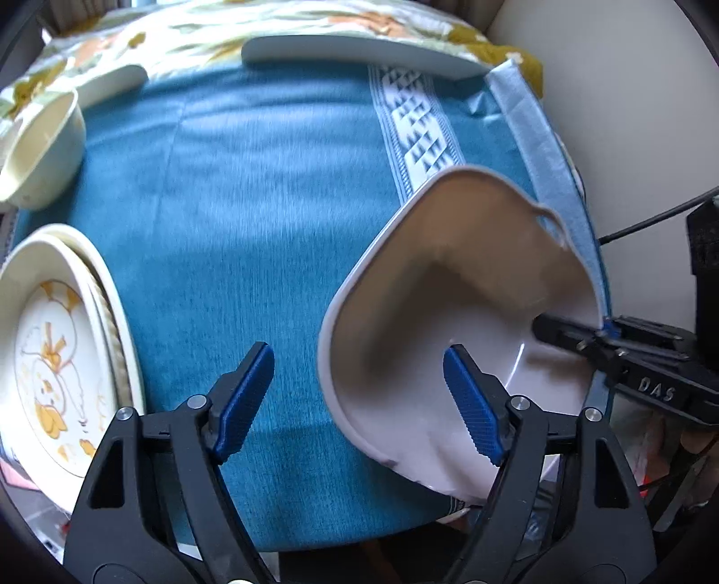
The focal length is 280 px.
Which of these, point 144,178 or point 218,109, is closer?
point 144,178

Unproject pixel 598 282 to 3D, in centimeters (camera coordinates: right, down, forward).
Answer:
(19.4, 0.6, 16.3)

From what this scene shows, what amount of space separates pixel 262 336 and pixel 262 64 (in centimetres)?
23.5

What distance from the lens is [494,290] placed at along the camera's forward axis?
168mm

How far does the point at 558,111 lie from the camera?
62.7cm

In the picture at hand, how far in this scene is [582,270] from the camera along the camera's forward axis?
130 millimetres

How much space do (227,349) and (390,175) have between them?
156mm

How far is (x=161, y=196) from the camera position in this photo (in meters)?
0.148

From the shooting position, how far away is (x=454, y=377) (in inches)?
3.95

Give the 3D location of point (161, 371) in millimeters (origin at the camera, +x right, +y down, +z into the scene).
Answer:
(-114, 56, 123)

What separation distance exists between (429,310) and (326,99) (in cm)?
18.6

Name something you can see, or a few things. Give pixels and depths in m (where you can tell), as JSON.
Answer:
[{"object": "tablecloth", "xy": [252, 215], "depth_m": 0.159}, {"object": "small cream bowl", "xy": [43, 152]}, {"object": "long white platter", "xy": [359, 51], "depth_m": 0.202}]

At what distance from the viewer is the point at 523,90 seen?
19.1 centimetres

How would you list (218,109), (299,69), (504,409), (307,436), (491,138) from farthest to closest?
(491,138)
(299,69)
(218,109)
(307,436)
(504,409)

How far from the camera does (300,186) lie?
6.75 inches

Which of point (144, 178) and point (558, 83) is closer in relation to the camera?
point (144, 178)

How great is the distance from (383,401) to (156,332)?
0.135 meters

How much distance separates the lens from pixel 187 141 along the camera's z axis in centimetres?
16.2
